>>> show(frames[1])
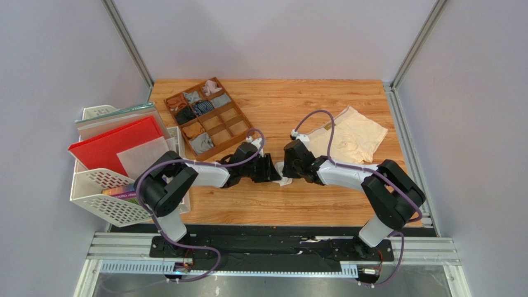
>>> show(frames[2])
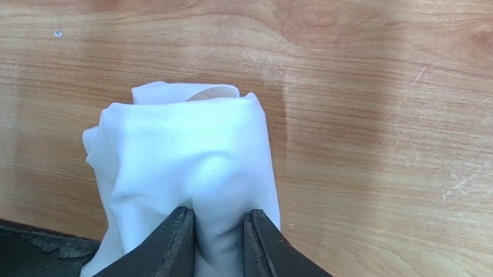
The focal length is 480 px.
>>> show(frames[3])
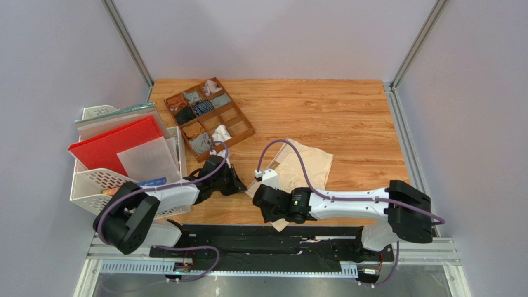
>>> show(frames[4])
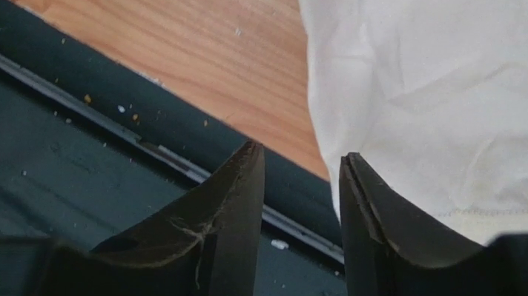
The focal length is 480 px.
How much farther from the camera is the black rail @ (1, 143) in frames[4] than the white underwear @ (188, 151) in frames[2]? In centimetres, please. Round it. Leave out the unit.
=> 9
